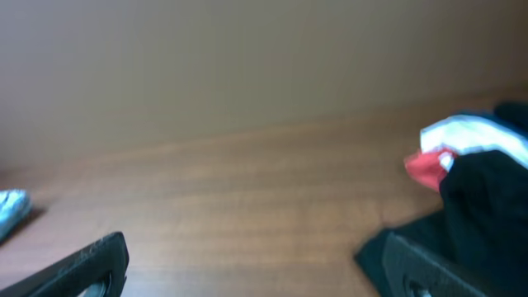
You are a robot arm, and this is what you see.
Query: In gripper-forward terms, how far away is the pink-red cloth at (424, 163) from the tips? (Unit: cm) Roughly is fine.
Result: 27 cm.
Query: In gripper-forward terms, how far away is the dark fabric at (475, 233) from the tips? (Unit: cm) Roughly is fine.
Result: 15 cm.
Query: Does the end effector have to travel left to line up with the dark fabric at (475, 233)?
Result: No.
Query: For alignment with the pink-red cloth, would you move the gripper left or right?
Result: Right.
